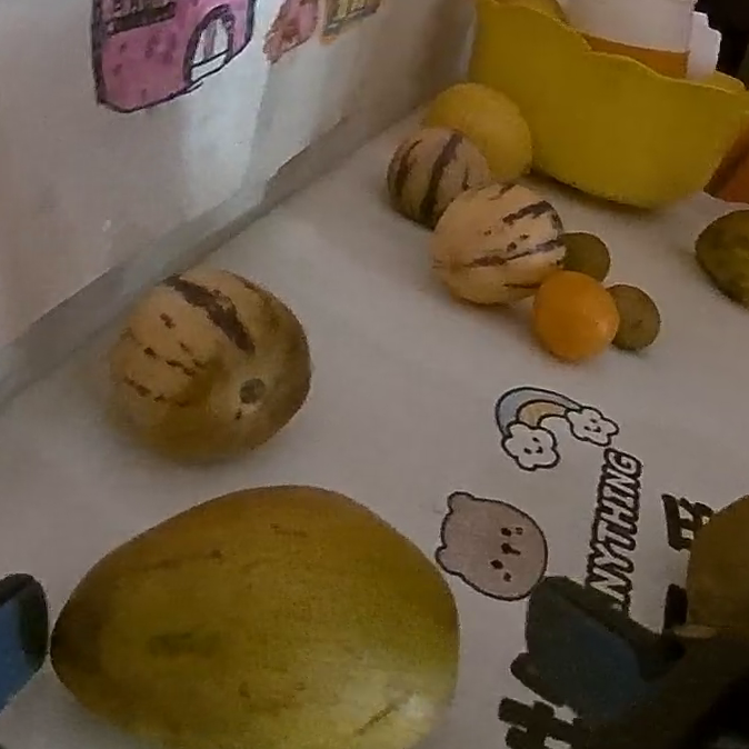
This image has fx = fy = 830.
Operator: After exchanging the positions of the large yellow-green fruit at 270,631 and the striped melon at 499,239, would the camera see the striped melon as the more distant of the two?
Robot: no
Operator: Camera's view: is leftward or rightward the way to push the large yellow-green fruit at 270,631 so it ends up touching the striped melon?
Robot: rightward
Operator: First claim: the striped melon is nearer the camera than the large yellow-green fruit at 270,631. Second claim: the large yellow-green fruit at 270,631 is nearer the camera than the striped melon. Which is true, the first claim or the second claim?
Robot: the second claim
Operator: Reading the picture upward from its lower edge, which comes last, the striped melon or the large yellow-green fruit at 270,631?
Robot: the striped melon
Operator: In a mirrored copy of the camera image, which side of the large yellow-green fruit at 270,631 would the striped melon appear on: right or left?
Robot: left
